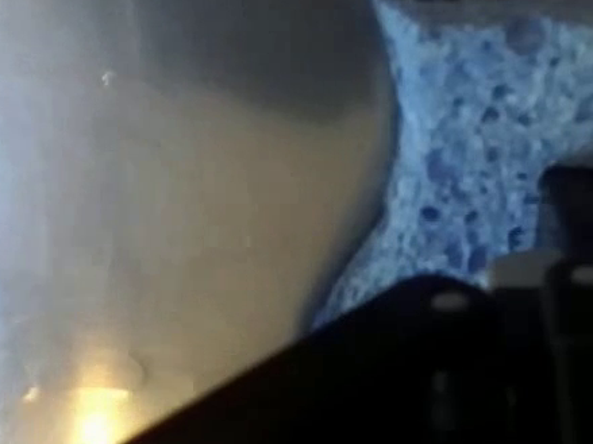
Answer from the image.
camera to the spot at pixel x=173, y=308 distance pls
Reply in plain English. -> The spot at pixel x=173, y=308 sits 187 mm from the camera.
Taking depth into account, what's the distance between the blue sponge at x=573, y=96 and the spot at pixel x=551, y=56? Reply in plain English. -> Going straight from the blue sponge at x=573, y=96 to the spot at pixel x=551, y=56 covers 9 mm.
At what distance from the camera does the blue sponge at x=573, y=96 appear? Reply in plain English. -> The blue sponge at x=573, y=96 is at a depth of 159 mm.
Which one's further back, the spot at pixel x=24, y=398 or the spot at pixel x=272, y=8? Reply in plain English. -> From the camera's viewpoint, the farther of the spot at pixel x=24, y=398 and the spot at pixel x=272, y=8 is the spot at pixel x=24, y=398.
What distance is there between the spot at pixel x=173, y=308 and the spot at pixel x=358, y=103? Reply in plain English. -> The vector from the spot at pixel x=173, y=308 to the spot at pixel x=358, y=103 has a length of 52 mm.
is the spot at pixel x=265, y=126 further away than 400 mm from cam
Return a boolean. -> false
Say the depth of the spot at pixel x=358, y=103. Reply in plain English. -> The camera is separated from the spot at pixel x=358, y=103 by 170 mm.
